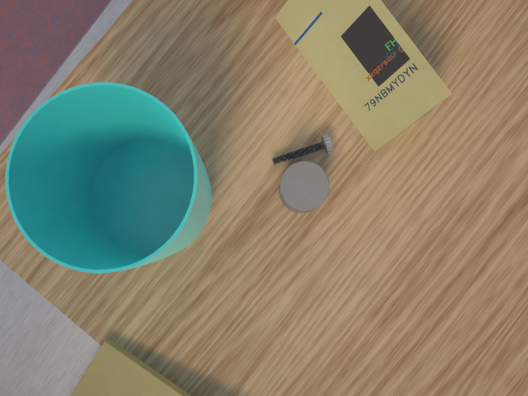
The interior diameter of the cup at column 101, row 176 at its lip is 91 millimeters.
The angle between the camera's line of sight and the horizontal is 85 degrees.
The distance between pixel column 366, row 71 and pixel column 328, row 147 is 56 millimeters.
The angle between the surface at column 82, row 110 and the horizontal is 89 degrees.
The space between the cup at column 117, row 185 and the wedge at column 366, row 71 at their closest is 105 millimeters.
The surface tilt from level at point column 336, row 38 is 54 degrees.
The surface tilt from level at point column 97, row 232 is 86 degrees.
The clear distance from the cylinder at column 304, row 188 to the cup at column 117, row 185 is 46 millimeters.
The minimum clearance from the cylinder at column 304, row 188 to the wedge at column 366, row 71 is 43 millimeters.
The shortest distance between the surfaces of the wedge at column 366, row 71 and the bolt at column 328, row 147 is 22 millimeters.
